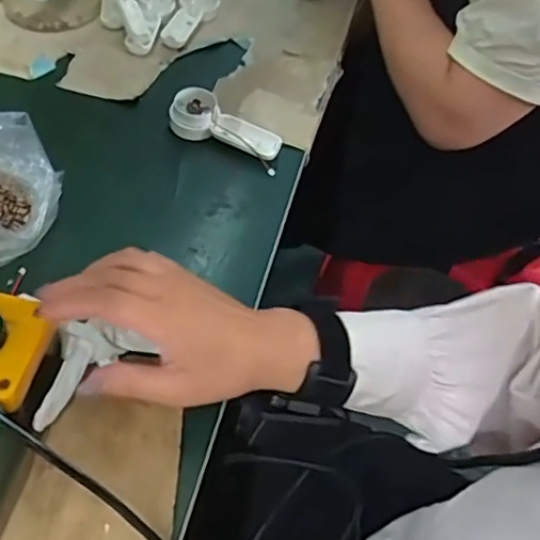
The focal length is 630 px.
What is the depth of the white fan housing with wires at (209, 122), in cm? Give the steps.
Opposite edges: (168, 107), (282, 143)
Physical span: about 11.3 cm
Span in pixels = sqrt((282 - 168)^2 + (143 - 107)^2) = 120 px
Depth = focal length * physical span / span in pixels = 630 * 11.3 / 120 = 59.3 cm
